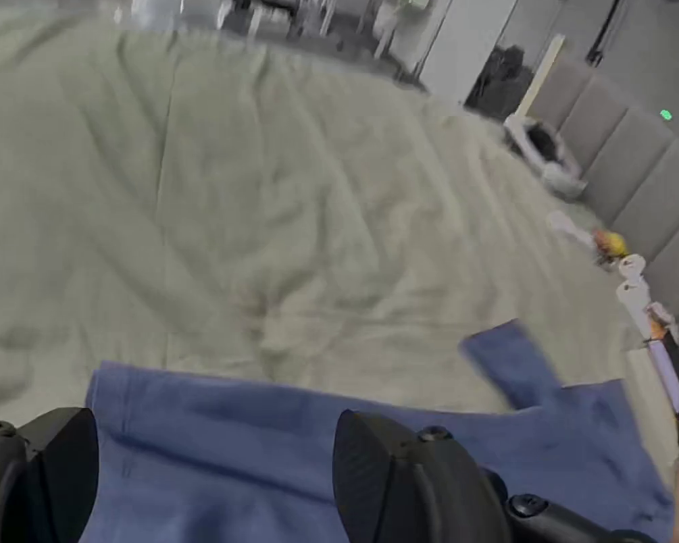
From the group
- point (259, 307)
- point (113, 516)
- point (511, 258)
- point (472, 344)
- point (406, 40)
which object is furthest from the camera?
point (406, 40)

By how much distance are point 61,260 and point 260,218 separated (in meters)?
0.174

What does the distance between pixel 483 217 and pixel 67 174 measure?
1.811 feet

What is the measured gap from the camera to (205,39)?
0.659 m

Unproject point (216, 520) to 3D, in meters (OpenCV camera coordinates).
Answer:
(-0.052, 0.126, 0.160)

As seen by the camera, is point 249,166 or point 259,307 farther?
point 249,166

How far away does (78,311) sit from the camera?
7.61 inches

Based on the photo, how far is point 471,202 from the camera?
592mm

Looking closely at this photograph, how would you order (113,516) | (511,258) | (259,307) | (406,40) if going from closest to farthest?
(113,516) → (259,307) → (511,258) → (406,40)

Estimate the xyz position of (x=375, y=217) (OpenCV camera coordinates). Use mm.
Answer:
(42, -59, 426)

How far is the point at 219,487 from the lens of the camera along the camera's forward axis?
17.3 centimetres

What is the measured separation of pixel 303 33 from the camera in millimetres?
3333

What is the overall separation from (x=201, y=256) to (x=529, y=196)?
0.743 m

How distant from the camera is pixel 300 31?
10.987ft

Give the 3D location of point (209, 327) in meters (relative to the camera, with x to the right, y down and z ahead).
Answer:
(-0.082, 0.037, 0.236)

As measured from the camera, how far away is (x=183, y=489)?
0.163 m

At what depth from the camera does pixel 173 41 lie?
0.587 m

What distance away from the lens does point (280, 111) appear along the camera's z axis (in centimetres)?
51.9

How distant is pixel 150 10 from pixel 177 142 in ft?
10.765

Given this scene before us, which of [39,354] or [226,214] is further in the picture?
[226,214]

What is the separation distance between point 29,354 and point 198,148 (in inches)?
10.89

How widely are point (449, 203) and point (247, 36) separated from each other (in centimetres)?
292.7

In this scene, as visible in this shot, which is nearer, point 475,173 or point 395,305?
point 395,305
